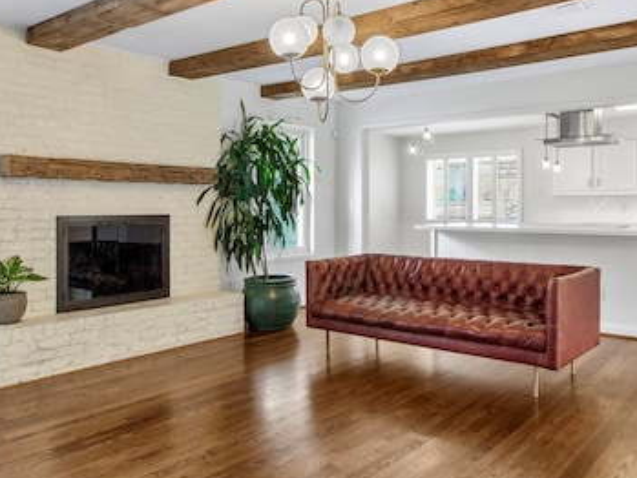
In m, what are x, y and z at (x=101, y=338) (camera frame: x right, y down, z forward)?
(-1.64, 0.74, 4.89)

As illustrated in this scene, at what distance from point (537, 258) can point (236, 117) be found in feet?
11.2

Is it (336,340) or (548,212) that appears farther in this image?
(548,212)

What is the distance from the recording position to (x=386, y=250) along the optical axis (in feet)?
33.1

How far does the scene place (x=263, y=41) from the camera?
15.5ft

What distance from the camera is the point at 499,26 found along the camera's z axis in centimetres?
425

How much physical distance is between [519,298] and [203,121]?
3.35m

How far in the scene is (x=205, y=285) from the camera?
6022 mm

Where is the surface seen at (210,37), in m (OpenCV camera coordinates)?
(-0.84, -1.58, 4.74)

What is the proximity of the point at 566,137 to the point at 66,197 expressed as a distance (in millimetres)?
4957

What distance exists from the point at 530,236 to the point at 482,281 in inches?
63.9

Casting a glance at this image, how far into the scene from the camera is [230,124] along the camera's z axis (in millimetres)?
6353

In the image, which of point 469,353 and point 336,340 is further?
point 336,340

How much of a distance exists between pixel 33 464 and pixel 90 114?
293cm

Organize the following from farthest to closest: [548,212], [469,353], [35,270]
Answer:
[548,212], [35,270], [469,353]

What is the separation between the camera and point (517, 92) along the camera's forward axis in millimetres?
5953

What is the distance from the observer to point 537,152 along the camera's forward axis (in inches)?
350

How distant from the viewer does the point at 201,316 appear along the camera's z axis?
558 centimetres

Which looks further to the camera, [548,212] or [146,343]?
[548,212]

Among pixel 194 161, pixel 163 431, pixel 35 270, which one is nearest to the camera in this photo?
pixel 163 431

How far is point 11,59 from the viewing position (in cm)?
462

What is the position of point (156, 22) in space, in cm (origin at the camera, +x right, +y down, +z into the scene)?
(-117, -157, 440)

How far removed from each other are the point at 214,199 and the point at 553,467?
4067 millimetres
